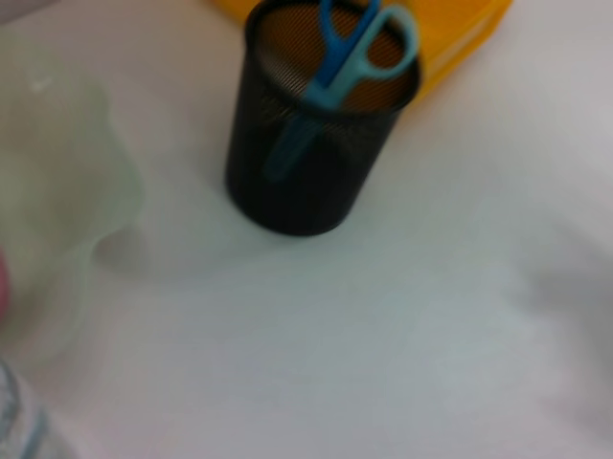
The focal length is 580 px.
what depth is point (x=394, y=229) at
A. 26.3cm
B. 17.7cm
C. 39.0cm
C.
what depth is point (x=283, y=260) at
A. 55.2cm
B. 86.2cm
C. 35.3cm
C.
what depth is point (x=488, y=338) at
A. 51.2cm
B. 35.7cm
B.
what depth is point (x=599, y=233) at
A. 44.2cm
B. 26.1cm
A.
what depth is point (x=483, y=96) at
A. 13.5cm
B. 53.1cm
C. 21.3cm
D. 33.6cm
B.
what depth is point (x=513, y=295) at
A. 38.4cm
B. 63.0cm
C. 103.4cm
A.
